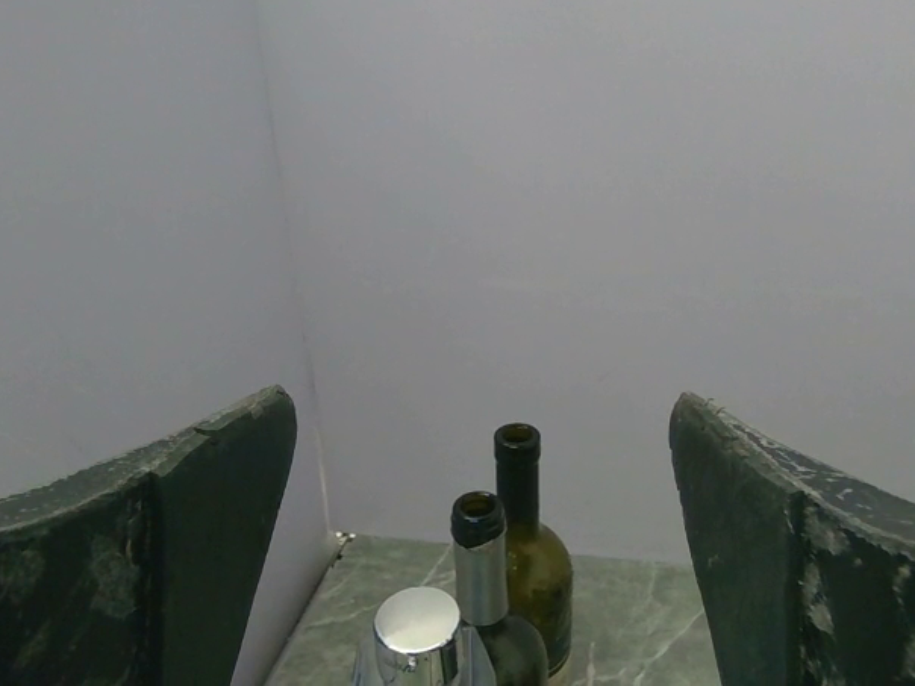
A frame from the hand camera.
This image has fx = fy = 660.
Along the gripper's pointing direction, the bottle located at [538, 550] lies ahead of the fingertips by 77 mm.
Relative to the jaws, the side-to-side position of the bottle located at [538, 550] is 26 mm right.
The round silver cap lies roughly 141 mm from the fingertips.
